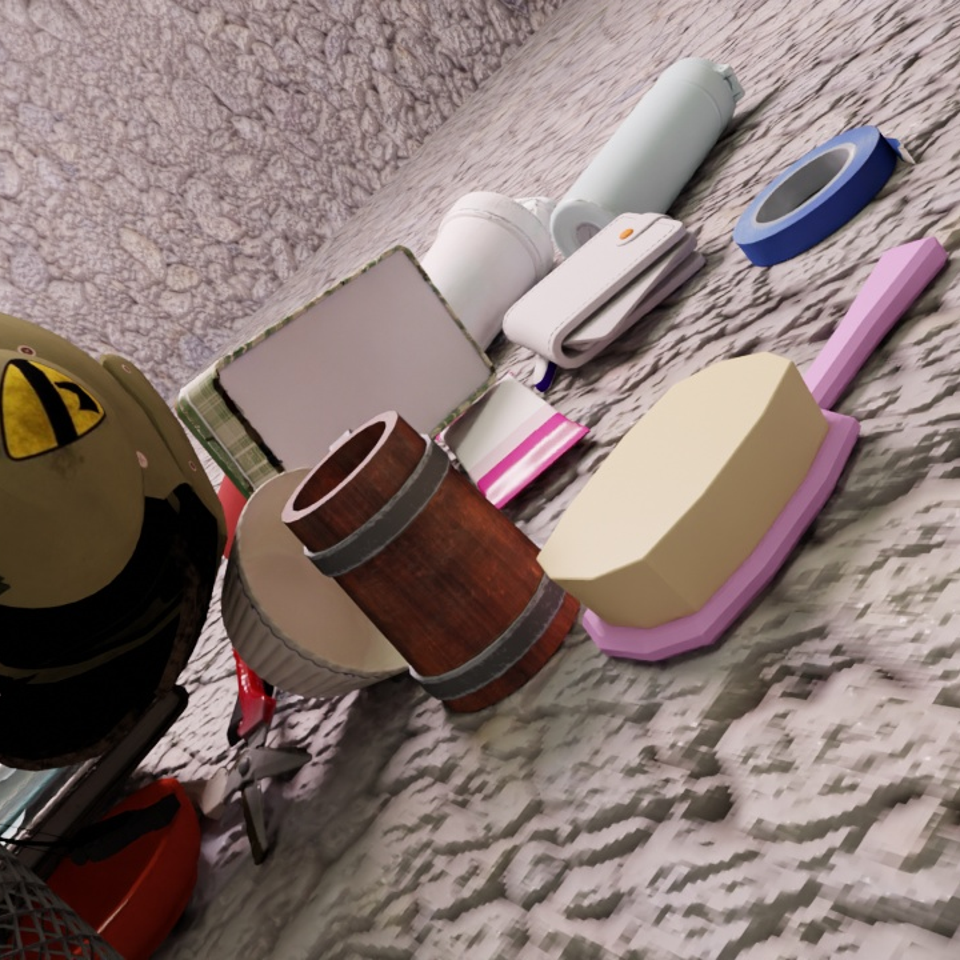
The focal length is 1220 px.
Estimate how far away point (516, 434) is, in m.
0.729
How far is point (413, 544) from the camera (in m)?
0.500
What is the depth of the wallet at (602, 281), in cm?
75.4
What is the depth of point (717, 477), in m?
0.460
